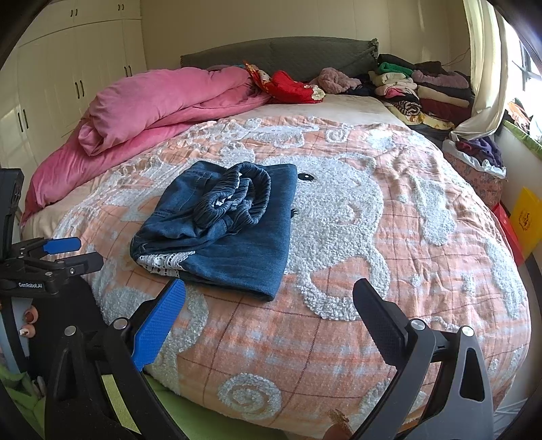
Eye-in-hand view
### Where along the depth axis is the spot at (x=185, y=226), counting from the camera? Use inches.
From the lens, the spot at (x=185, y=226) is about 8.3 inches away.

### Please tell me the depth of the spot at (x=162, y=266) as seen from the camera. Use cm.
The z-distance from the camera to the spot at (x=162, y=266) is 20.4 centimetres.

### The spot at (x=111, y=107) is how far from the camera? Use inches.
In camera coordinates, the spot at (x=111, y=107) has a depth of 17.2 inches.

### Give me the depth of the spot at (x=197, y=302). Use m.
Along the camera's viewing axis, the spot at (x=197, y=302) is 0.200 metres out.

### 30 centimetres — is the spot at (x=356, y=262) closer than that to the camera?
yes

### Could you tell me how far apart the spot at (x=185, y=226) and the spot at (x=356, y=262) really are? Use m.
distance from the spot at (x=185, y=226) to the spot at (x=356, y=262) is roughly 0.190 metres

